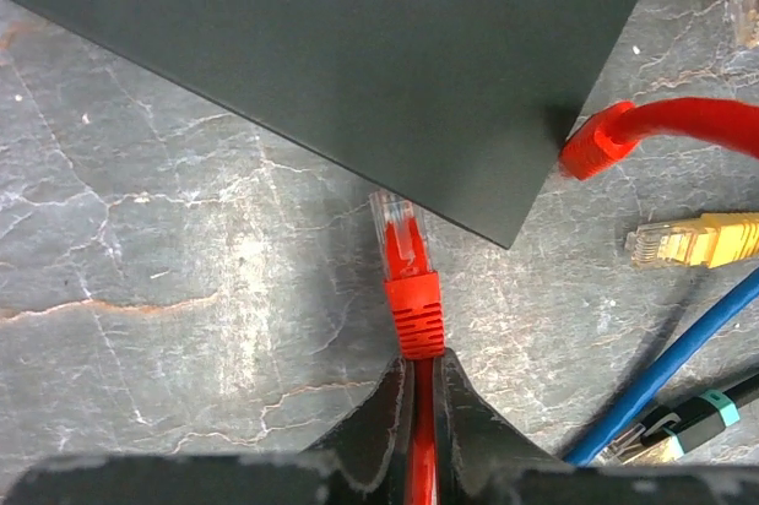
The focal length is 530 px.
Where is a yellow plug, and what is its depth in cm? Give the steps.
Pixel: (721, 238)
Edge pixels: (719, 213), (721, 264)
Apparent span = √((721 - 719)² + (264 - 213)²) = 51 px
Actual span ≈ 1.4 cm
Distance = focal length × actual span / apparent span = 530 × 1.4 / 51 = 14.5 cm
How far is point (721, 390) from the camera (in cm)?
17.0
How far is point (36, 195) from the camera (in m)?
0.130
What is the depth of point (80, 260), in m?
0.135
